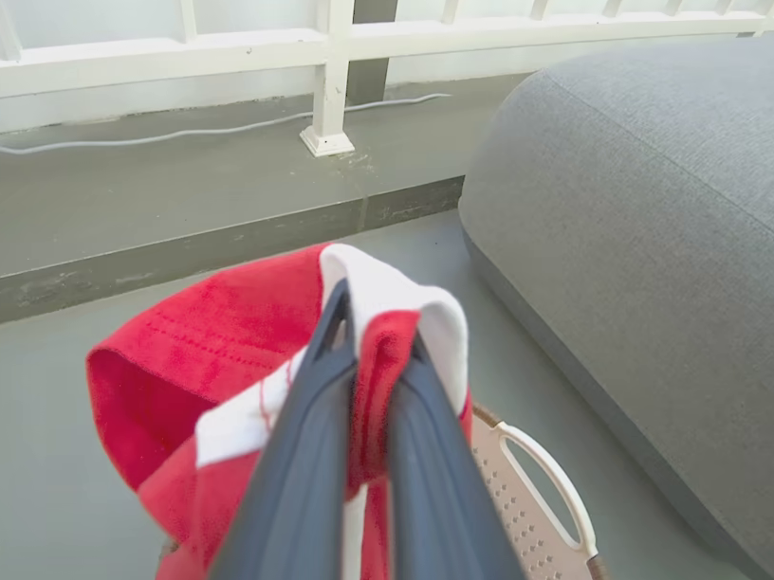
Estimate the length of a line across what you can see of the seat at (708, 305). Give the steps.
Physical size ≈ 51.6 cm
Edge pixels: (708, 42), (708, 544)
Size in pixels = 544 − 42 = 502 px
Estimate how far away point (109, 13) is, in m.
0.706
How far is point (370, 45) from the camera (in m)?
0.667
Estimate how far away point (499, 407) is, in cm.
55.7
